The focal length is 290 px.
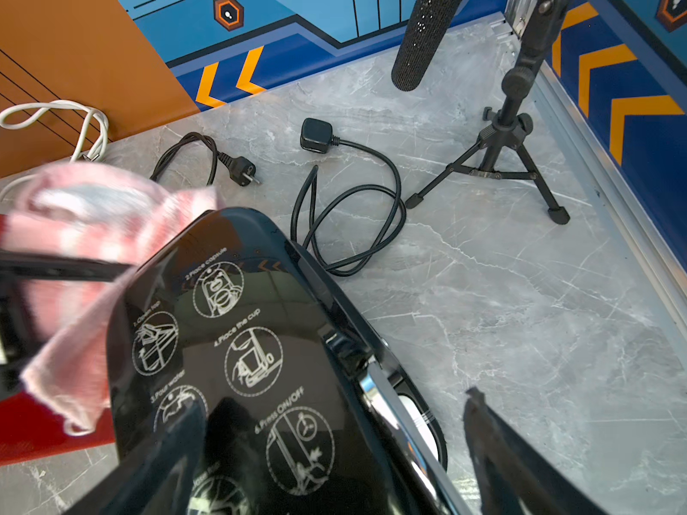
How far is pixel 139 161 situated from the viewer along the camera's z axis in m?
0.515

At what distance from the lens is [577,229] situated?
0.337 m

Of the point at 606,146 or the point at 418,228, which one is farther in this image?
the point at 606,146

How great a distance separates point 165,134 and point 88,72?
0.437ft

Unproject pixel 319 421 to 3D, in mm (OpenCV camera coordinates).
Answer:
(-8, 49, 94)

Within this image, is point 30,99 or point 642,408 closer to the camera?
point 642,408

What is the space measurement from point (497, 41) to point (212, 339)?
0.571 metres

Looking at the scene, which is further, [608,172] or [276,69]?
[276,69]

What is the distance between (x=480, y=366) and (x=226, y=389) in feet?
0.924

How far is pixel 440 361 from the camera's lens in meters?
0.316

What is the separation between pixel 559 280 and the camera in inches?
12.69

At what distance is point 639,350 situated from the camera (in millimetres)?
289

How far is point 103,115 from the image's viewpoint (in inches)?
20.50

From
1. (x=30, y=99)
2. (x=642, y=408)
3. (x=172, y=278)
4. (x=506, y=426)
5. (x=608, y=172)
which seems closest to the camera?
(x=506, y=426)

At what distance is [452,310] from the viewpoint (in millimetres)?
331

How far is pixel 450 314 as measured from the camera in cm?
33.0

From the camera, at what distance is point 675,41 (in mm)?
303

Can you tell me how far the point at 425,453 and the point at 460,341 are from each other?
0.247 meters

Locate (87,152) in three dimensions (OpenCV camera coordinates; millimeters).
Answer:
(-510, -194, 552)

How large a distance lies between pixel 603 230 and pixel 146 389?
43.4 centimetres

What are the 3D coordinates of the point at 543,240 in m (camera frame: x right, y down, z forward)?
(0.229, -0.019, 0.339)

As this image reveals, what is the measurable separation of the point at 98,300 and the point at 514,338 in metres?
0.354

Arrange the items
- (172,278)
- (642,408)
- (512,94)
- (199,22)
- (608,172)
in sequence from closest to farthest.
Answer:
(172,278)
(512,94)
(642,408)
(608,172)
(199,22)
